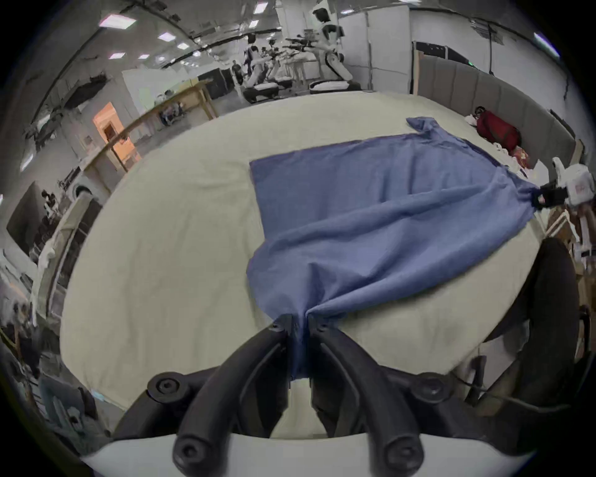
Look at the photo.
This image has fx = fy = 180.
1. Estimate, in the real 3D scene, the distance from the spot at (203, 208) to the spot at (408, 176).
0.357 m
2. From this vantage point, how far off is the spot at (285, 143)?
0.374 m
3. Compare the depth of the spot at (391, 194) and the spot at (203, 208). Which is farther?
The spot at (203, 208)
